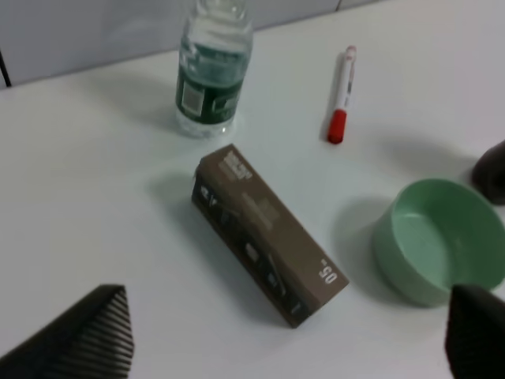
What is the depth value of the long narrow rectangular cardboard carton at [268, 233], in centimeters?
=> 36.5 centimeters
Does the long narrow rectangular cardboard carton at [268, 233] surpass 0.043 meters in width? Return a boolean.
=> true
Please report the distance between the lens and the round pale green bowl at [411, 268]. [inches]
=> 15.4 inches
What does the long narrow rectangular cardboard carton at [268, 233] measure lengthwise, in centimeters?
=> 14.8 centimeters
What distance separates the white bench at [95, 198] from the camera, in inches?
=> 15.6 inches
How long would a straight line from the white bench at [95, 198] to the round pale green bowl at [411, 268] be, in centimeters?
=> 26.6 centimeters
